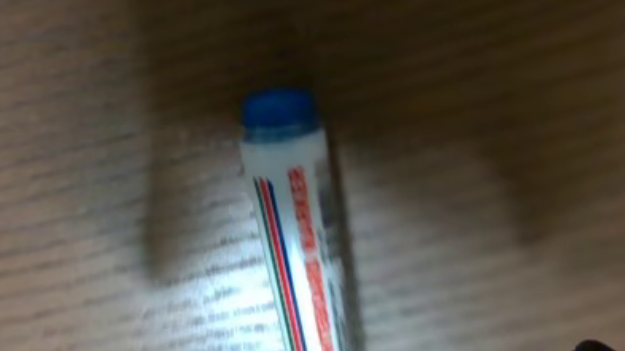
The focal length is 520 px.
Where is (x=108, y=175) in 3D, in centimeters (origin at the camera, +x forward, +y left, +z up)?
(10.8, 4.2, 0.0)

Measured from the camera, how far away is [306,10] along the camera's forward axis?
9.6cm

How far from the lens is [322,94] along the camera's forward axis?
101 mm

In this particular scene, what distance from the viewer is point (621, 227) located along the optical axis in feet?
0.351

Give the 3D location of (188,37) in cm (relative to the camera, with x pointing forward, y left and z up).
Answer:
(9.9, 2.3, 2.6)

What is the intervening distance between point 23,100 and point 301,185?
59mm

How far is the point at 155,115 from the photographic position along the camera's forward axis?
0.103 metres

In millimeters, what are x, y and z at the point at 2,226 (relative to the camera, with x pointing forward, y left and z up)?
(112, 67, -11)

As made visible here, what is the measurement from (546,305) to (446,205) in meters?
0.035

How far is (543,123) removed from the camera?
0.101m

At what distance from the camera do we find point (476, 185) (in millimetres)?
105

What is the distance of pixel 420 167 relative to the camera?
4.12 inches

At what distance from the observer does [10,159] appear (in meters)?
0.108

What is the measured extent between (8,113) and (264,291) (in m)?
0.064

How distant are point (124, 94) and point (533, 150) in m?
0.081

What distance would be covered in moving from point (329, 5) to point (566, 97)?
0.049 metres

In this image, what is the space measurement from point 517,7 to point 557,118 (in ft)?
0.075

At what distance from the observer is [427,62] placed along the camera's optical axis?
0.322ft
